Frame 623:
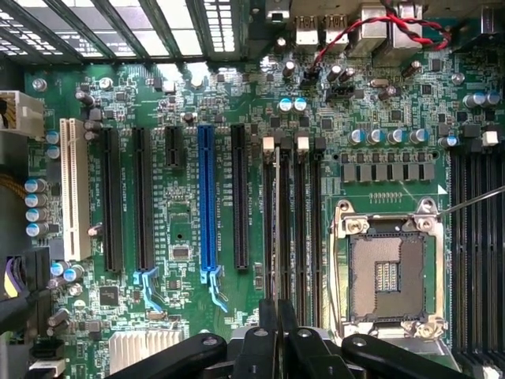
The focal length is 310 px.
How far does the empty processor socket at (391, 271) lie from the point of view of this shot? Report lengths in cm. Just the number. 20.5
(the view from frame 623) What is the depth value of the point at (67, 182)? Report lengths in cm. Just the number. 18.6
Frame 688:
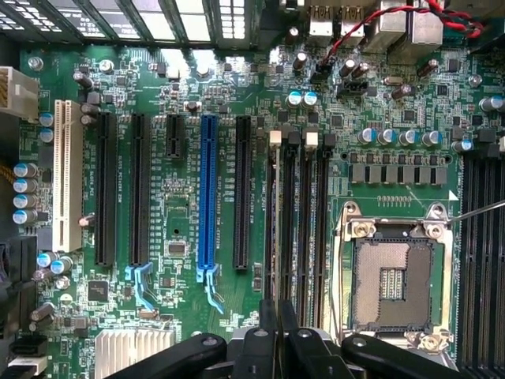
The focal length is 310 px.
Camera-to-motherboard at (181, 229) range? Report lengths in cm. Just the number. 19.2
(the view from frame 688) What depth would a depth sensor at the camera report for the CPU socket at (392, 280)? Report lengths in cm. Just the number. 19.5
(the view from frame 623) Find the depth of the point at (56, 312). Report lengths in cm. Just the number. 20.0
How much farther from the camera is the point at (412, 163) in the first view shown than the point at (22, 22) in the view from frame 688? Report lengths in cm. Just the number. 3.7
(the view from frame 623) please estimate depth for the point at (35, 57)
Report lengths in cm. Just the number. 18.8
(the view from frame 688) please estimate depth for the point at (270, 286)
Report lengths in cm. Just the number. 19.3
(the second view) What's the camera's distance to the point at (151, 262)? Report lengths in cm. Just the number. 19.1
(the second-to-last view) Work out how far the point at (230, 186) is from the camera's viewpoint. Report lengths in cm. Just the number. 20.2
